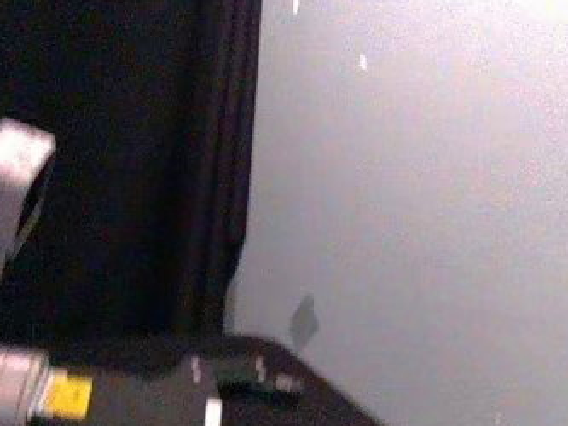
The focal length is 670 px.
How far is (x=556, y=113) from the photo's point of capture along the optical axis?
0.521 meters

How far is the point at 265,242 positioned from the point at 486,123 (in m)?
0.452

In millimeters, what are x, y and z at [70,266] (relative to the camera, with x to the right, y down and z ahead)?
(-311, 80, 1000)

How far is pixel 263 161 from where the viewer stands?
98.9 centimetres

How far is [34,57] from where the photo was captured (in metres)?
0.933

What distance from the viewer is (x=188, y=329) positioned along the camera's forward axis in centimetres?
103.7

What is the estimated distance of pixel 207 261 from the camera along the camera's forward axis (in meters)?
1.033

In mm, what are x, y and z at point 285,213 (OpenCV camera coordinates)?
(3, 2, 922)

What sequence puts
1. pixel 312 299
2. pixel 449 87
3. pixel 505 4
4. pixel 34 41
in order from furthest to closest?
pixel 34 41 > pixel 312 299 > pixel 449 87 > pixel 505 4

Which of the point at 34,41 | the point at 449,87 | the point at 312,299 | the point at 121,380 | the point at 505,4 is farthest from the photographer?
the point at 34,41

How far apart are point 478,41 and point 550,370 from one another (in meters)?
0.296

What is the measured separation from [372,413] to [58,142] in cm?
57.4

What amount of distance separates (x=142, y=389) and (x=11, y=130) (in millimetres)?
164

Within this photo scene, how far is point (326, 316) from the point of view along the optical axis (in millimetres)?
814

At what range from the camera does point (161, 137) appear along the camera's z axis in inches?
40.19

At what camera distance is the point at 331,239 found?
81.0 centimetres

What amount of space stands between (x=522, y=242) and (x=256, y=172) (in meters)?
0.524

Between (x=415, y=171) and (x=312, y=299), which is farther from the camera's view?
(x=312, y=299)

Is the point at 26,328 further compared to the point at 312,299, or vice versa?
the point at 26,328

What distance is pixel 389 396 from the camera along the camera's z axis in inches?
27.35

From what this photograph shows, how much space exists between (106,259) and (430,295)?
55.3 cm

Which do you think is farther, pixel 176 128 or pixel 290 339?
pixel 176 128

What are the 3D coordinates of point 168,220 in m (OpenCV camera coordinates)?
(-0.177, 0.013, 1.048)
